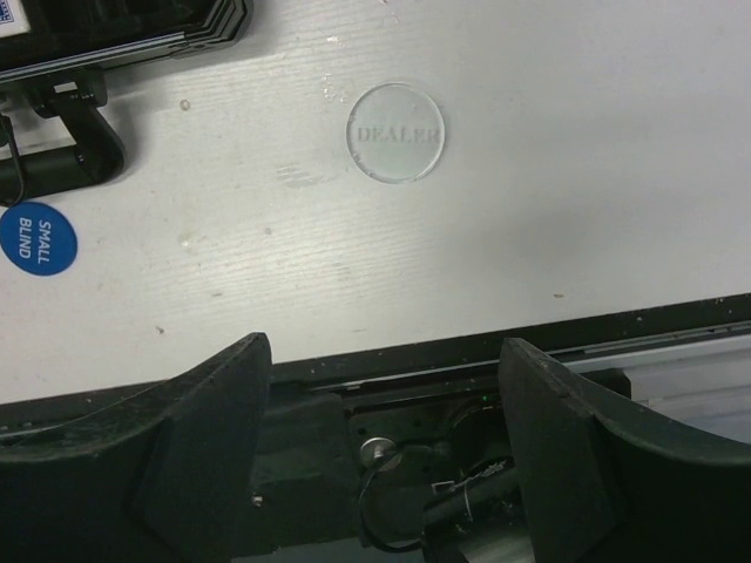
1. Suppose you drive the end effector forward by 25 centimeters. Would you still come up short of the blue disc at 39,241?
No.
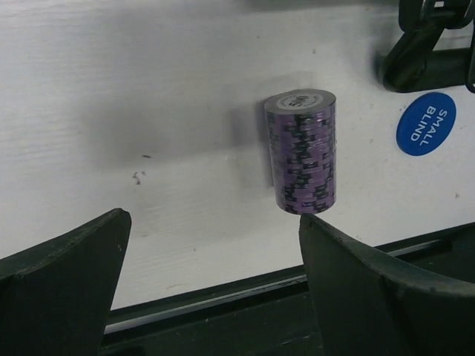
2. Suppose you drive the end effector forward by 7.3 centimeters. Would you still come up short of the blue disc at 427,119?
Yes.
